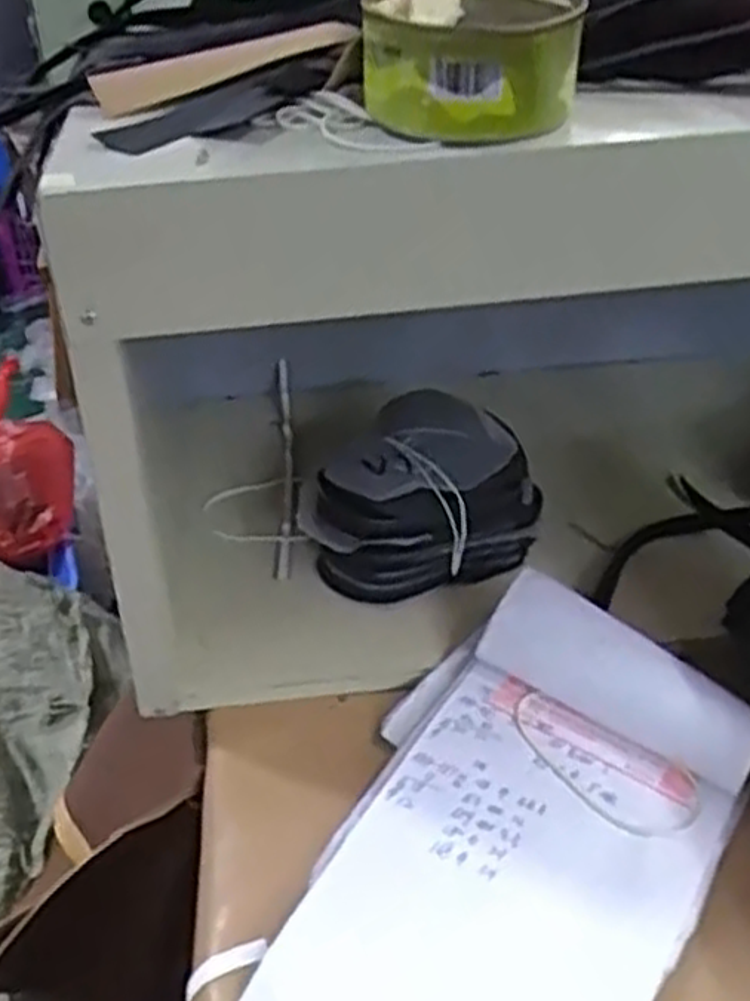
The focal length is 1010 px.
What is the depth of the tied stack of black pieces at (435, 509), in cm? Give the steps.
Edges: (298, 498), (542, 498)
Actual size ≈ 14.0 cm
Apparent size = 542 - 298 = 244 px
Distance = focal length * actual size / apparent size = 1010 * 14.0 / 244 = 58.0 cm
